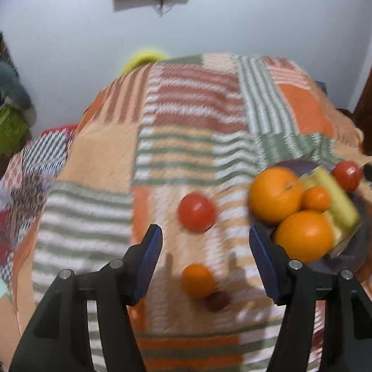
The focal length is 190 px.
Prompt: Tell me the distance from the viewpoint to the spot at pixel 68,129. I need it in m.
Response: Approx. 0.532 m

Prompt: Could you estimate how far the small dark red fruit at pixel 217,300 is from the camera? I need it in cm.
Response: Approx. 15.7 cm

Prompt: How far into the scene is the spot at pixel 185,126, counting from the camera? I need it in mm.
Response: Approx. 289 mm

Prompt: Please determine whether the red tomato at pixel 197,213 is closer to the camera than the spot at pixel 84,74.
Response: Yes

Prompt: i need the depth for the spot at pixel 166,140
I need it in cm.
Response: Approx. 27.7 cm

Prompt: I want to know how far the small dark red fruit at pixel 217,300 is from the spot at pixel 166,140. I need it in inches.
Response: Approx. 9.0 in

